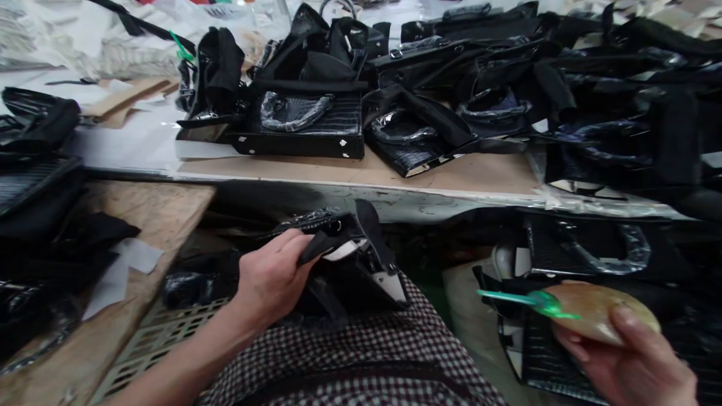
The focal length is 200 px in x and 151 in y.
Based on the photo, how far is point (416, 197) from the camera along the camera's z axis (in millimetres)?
385

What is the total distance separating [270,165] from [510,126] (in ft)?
1.666

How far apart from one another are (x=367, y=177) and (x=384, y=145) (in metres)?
0.097

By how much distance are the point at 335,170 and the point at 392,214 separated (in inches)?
8.29

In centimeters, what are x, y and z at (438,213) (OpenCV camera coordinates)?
(18.1, 3.2, 46.7)

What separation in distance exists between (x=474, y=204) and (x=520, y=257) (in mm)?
186

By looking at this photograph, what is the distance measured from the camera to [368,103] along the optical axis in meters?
0.365

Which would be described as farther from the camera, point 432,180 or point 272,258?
point 432,180

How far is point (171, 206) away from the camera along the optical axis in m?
0.398

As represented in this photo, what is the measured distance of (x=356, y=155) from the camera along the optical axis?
0.370 m

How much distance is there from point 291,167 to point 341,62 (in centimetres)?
25.7

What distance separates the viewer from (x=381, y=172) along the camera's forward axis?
0.388m

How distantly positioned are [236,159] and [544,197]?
607 mm

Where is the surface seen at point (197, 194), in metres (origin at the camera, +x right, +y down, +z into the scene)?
(-0.335, -0.022, 0.412)

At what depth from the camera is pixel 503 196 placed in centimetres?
36.0

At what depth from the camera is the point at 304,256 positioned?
0.619 feet

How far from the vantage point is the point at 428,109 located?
1.144ft

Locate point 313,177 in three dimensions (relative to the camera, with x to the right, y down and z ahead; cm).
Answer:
(-9.2, -6.6, 38.7)

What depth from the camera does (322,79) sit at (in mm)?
358
